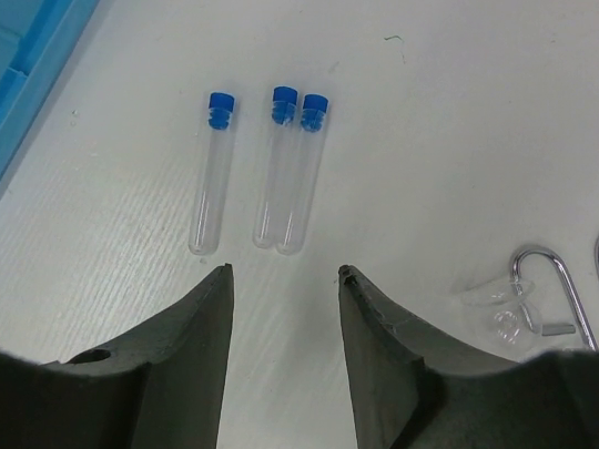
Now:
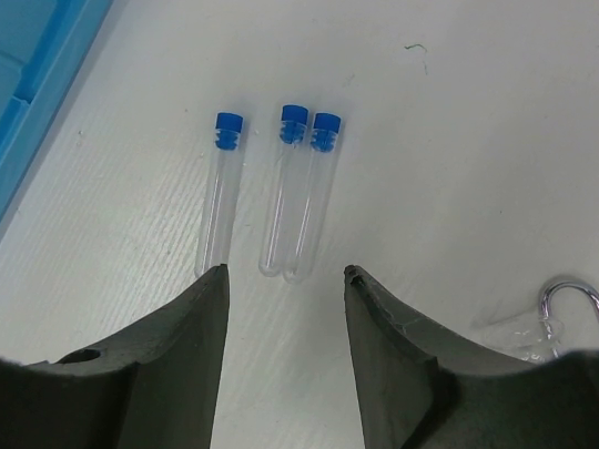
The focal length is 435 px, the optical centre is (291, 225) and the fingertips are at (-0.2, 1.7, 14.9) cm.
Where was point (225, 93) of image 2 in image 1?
[217, 76]
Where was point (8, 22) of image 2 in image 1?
out of view
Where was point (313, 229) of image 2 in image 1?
[303, 204]
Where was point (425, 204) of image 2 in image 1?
[406, 180]
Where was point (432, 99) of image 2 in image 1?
[409, 85]
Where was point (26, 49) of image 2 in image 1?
[23, 21]
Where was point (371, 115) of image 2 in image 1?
[354, 99]
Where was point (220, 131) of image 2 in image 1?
[213, 110]
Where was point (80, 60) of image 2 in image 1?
[77, 36]
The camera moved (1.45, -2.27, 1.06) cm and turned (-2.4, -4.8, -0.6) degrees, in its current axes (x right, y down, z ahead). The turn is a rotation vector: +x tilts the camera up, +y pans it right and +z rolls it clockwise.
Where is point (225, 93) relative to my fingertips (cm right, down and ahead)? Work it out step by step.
Match in image 1: (217, 76)
Lens distortion: small
With the camera's turn undone = (217, 76) rotated by (2.4, 4.8, 0.6) degrees = (255, 56)
Shift in y = 56 - 93 = -37 px
Pixels from centre = 56 - 225 = -169 px
Depth = (focal length * move down - pixels from centre * move ahead) / shift = (435 * (-2.27) - (-169) * 1.06) / (-37) = (-987.45 - (-179.14)) / (-37) = -808.31 / (-37) = 21.8 cm
Right of the camera = (x - centre x) * depth / focal length = (225 - 291) * 21.8 / 435 = -3.3 cm
Down from the camera = (y - centre y) * depth / focal length = (93 - 225) * 21.8 / 435 = -6.6 cm
From the fingertips = (right, down, depth) - fingertips = (-3.3, -6.6, 21.8) - (-0.2, 1.7, 14.9) = (-3.1, -8.3, 6.9) cm
Between the fingers? no
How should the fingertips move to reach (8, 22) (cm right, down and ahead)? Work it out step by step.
Match in image 1: out of view, so can't triangulate
Depth ~ 22.2 cm
Right of the camera ~ -14.7 cm
Down from the camera ~ -10.5 cm
From the fingertips = (right, down, depth) - fingertips = (-14.7, -10.5, 22.2) - (-0.2, 1.7, 14.9) = (-14.5, -12.2, 7.3) cm
Between the fingers? no
